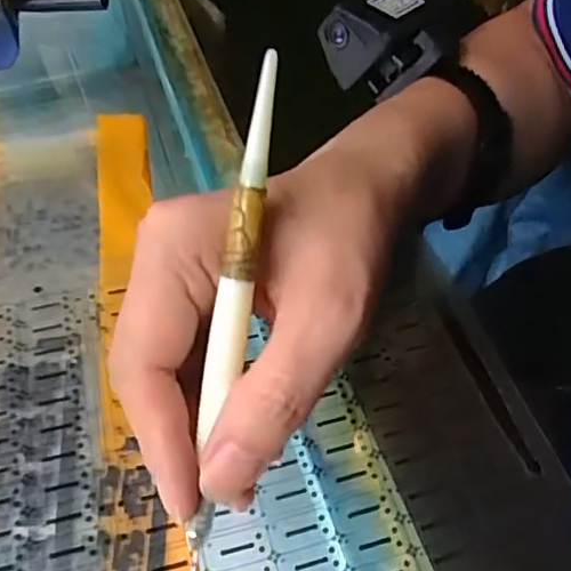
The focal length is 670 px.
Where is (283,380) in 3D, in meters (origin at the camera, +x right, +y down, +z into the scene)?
(0.000, 0.025, 0.175)

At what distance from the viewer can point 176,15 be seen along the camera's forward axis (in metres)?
0.381

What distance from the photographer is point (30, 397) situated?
0.224 metres

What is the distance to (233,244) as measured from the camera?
0.180m

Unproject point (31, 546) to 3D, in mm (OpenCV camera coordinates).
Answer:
(-74, 76, 195)

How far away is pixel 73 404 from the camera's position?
0.222m

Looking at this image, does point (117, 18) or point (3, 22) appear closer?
point (3, 22)

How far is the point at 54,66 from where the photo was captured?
59.6 centimetres

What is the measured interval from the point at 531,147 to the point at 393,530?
0.198 meters

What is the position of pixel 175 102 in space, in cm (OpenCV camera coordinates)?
(-5.5, -9.1, 33.3)

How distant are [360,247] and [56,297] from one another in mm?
123

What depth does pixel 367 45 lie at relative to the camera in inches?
10.59

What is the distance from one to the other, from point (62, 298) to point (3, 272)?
30mm

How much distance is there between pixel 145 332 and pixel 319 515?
0.263 ft

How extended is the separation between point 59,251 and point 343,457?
0.451 ft

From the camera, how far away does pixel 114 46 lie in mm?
596

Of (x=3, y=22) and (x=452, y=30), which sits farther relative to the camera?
(x=452, y=30)

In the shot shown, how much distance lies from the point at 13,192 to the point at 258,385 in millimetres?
169

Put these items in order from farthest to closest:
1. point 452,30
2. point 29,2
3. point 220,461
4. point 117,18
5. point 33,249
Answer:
1. point 452,30
2. point 117,18
3. point 29,2
4. point 33,249
5. point 220,461

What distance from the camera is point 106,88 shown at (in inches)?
24.18

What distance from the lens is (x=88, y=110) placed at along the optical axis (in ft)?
2.003

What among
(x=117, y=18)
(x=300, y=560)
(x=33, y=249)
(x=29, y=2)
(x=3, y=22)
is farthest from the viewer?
(x=117, y=18)

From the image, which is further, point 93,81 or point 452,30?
point 452,30
